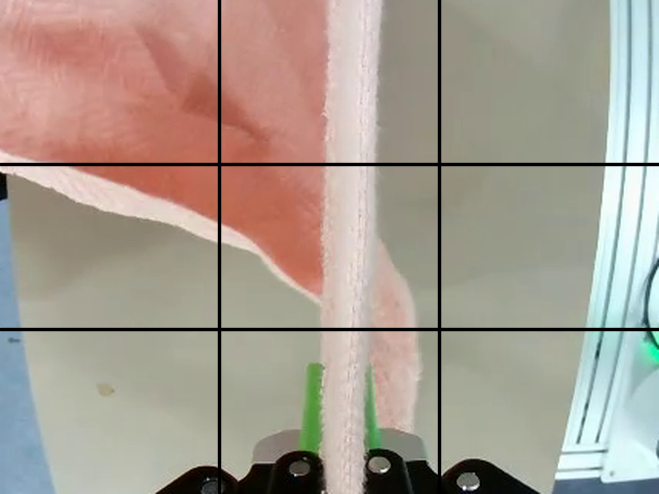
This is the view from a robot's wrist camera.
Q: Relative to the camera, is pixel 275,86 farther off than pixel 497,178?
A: no
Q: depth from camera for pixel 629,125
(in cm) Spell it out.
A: sixty centimetres
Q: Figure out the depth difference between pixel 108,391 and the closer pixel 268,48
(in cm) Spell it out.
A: fourteen centimetres
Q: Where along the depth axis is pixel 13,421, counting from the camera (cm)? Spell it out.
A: one hundred sixty-one centimetres
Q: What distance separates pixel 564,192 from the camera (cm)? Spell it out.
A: forty-eight centimetres
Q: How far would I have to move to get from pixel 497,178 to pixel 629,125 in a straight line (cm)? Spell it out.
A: twenty-five centimetres
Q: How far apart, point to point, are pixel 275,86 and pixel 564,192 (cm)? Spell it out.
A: twenty-eight centimetres
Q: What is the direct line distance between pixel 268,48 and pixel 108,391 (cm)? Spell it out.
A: thirty-nine centimetres
